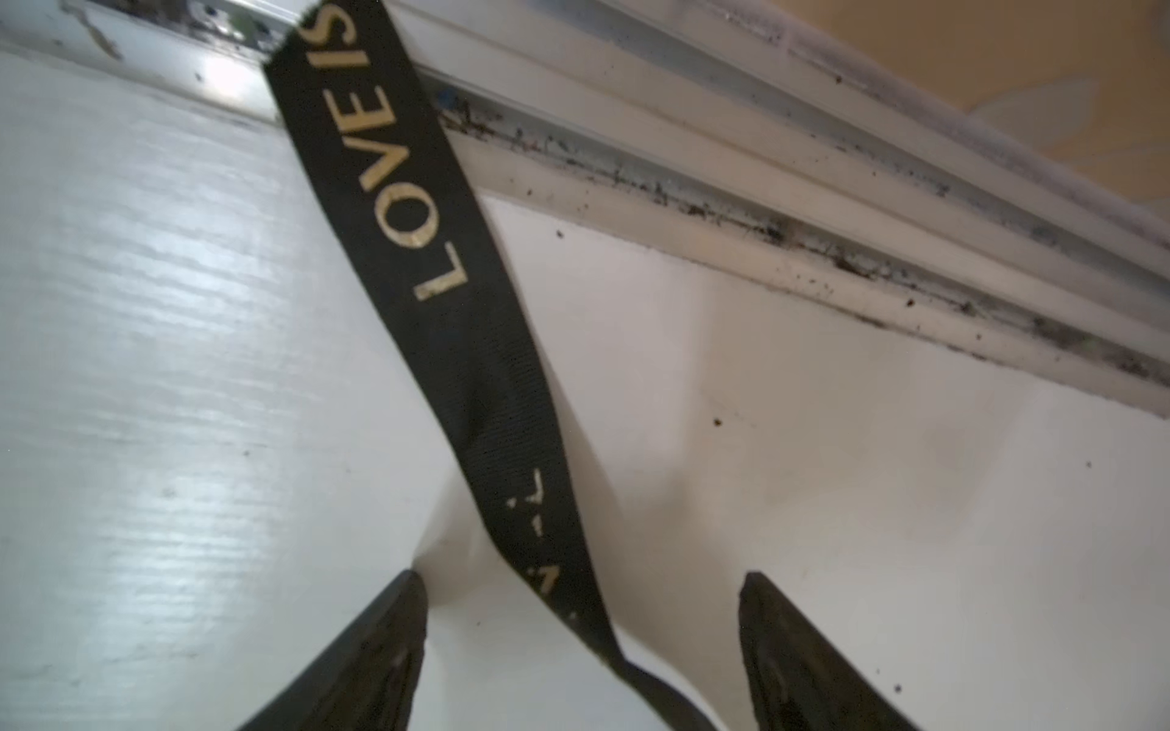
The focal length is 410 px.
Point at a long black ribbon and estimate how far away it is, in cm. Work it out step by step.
Pixel: (387, 181)
Opposite edges: (431, 407), (538, 357)
Apparent span = sqrt((538 - 431)^2 + (407 - 357)^2) = 118 px
Real span ≈ 2.4 cm
Depth = focal length * real span / apparent span = 410 * 2.4 / 118 = 8.3 cm
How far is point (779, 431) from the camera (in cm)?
10.9
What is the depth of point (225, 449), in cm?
8.1
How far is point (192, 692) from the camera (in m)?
0.093
